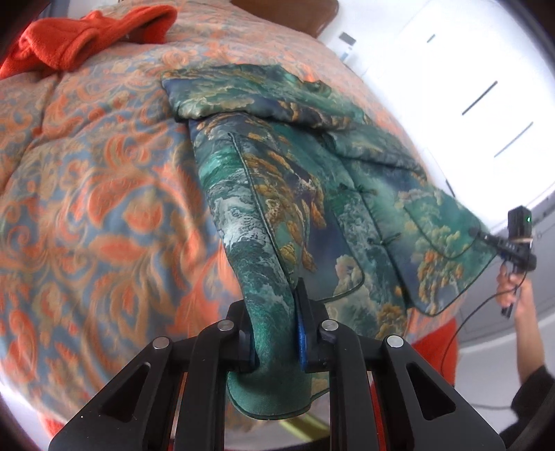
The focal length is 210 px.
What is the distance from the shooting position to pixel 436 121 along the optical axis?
1254mm

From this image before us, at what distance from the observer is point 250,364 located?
0.233 feet

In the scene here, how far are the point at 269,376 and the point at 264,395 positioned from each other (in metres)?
0.013

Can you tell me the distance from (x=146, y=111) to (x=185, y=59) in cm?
22.6

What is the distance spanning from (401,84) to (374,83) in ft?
1.230

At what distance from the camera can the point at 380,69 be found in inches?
64.25

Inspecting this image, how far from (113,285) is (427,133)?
2101 mm

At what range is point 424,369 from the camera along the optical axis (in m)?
0.047

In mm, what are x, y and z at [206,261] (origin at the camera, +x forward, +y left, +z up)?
(179, 59, -26)

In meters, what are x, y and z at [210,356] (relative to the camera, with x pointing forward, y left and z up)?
(0.061, 0.021, -0.042)

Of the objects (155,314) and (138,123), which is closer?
(155,314)

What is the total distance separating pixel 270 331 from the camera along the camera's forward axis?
0.084 meters

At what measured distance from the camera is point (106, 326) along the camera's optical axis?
0.129 m

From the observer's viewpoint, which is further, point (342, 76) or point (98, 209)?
point (342, 76)

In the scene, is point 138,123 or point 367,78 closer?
point 138,123

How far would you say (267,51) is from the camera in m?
0.497

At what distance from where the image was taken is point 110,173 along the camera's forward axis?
0.598ft

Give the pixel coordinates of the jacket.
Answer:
[312, 194]
